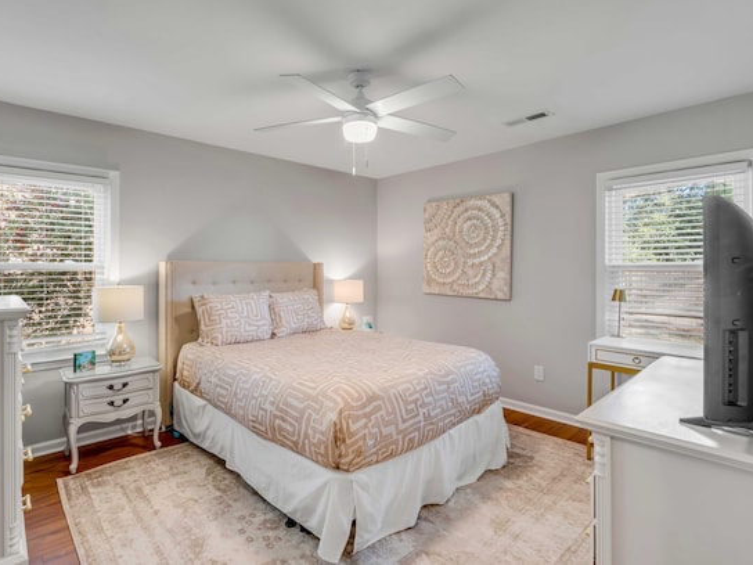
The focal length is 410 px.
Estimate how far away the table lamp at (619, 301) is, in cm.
315.6
